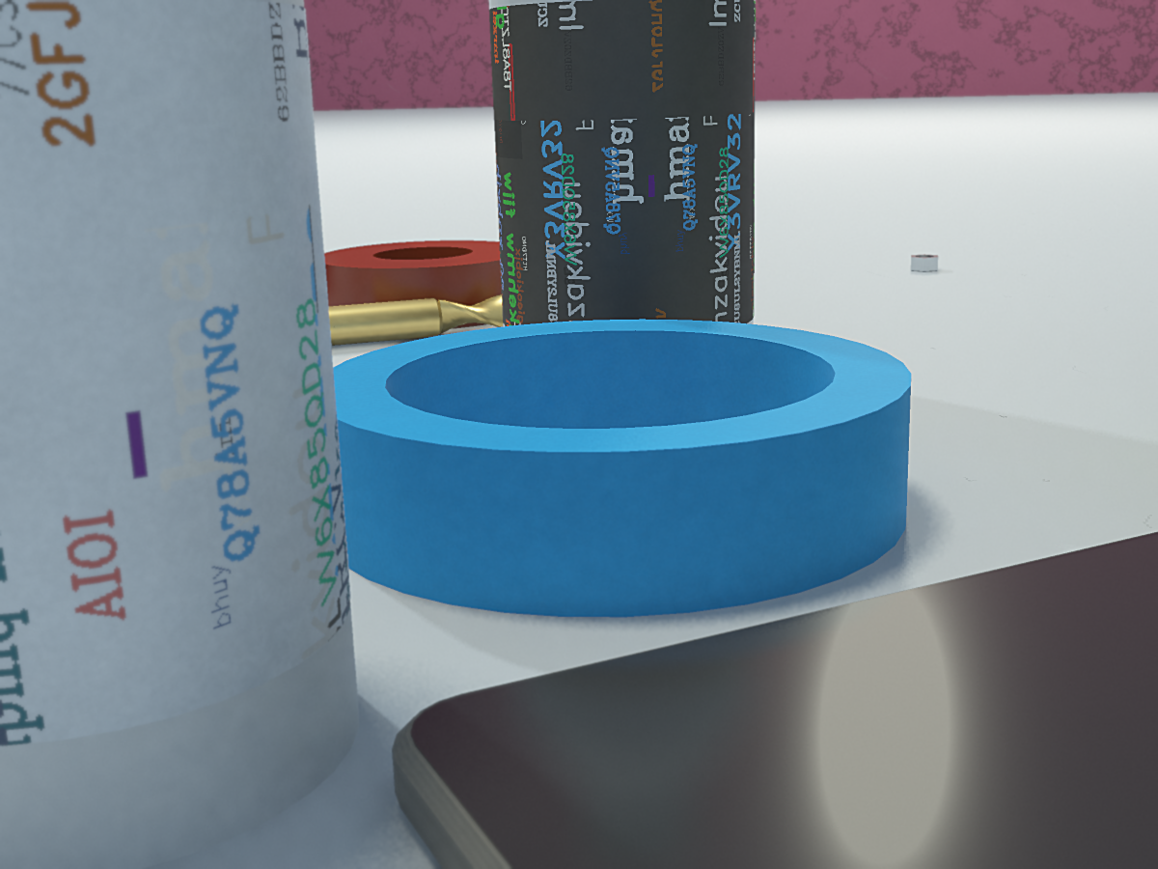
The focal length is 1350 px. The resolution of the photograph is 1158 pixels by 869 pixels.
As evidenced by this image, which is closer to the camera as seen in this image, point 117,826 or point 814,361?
point 117,826

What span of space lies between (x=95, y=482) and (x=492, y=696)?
4.9cm

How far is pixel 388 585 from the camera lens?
20.2 cm

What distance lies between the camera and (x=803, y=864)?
4.52 inches

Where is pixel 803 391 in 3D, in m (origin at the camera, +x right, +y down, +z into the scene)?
(0.041, -0.008, 0.246)

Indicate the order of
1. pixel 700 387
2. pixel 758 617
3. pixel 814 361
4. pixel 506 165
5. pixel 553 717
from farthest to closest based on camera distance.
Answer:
pixel 506 165 > pixel 700 387 > pixel 814 361 > pixel 758 617 > pixel 553 717

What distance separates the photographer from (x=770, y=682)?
14.9 cm

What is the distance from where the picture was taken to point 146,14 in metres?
0.116

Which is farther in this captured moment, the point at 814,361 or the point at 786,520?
the point at 814,361

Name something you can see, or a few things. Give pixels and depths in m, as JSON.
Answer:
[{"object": "nut", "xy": [923, 263], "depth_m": 0.489}]

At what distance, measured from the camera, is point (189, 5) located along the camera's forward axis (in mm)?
119

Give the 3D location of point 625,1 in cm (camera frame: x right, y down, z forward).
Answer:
(1.0, -9.1, 28.5)

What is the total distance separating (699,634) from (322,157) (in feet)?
3.971

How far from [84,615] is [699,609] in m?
0.091

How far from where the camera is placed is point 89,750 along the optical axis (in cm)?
12.7

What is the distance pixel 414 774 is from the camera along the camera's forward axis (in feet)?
0.439

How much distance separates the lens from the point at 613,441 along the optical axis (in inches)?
7.39

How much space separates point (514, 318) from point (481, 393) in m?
0.060
